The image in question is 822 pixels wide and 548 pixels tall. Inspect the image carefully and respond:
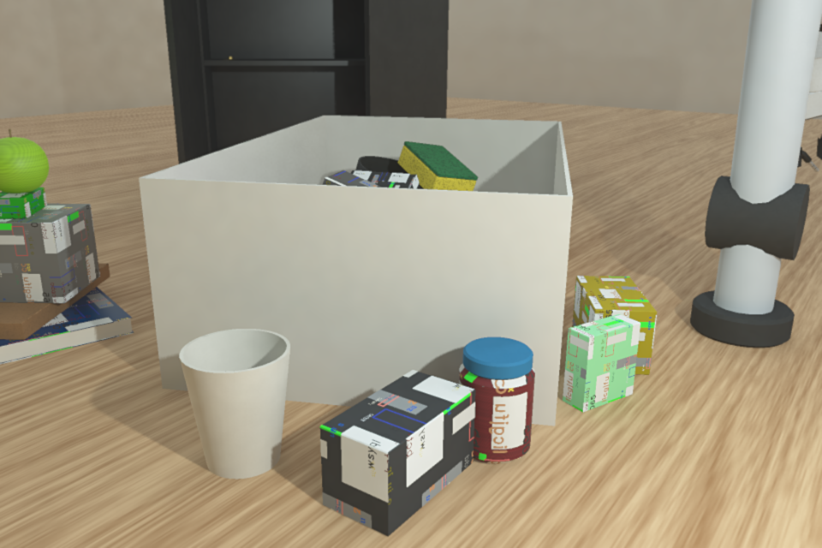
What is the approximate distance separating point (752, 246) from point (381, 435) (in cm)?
54.6

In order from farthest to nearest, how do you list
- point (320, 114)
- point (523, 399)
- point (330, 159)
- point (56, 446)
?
point (320, 114) > point (330, 159) > point (56, 446) > point (523, 399)

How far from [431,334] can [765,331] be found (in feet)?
1.415

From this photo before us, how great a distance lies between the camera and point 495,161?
3.958ft

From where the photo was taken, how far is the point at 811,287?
106.7cm

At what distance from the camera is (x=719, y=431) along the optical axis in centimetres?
67.2

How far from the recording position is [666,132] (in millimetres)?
2859

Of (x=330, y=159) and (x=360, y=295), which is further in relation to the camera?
(x=330, y=159)

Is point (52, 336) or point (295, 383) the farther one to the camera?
point (52, 336)

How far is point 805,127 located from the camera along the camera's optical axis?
306.3 centimetres

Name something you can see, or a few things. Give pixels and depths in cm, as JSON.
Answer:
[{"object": "box", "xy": [600, 361], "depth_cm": 69.7}, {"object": "sponge", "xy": [436, 167], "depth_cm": 100.6}]

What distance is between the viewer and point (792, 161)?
2.637 ft

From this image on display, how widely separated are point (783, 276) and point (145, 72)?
3.402 meters

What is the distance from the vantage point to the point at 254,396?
56.6 centimetres

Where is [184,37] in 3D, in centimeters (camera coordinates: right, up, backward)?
(-48.0, 50.2, -152.6)

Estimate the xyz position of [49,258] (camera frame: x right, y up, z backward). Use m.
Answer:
(-0.426, 0.019, -0.846)

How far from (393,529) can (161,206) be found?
1.214 feet

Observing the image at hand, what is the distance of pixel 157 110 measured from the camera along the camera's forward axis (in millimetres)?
3591
